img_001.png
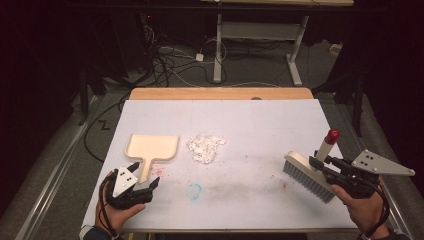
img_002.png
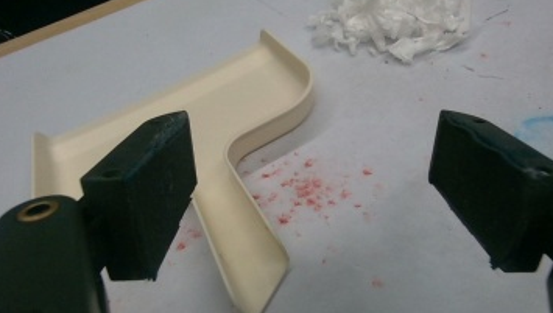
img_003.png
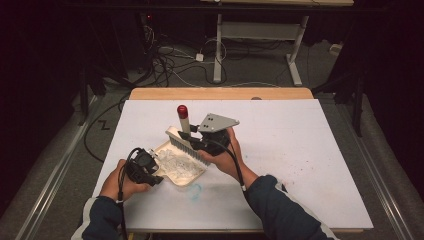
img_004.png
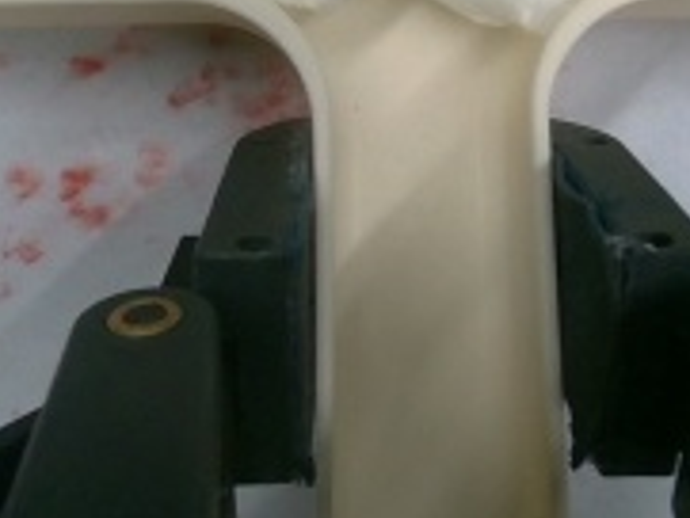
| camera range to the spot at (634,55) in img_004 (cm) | 11 |
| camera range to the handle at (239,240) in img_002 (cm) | 17 |
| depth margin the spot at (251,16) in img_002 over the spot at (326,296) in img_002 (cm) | 17 |
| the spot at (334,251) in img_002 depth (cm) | 16 |
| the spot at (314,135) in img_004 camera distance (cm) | 9 |
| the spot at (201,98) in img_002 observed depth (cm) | 25 |
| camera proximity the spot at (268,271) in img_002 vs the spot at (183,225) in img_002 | spot at (268,271) in img_002 |
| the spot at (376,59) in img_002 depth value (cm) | 24 |
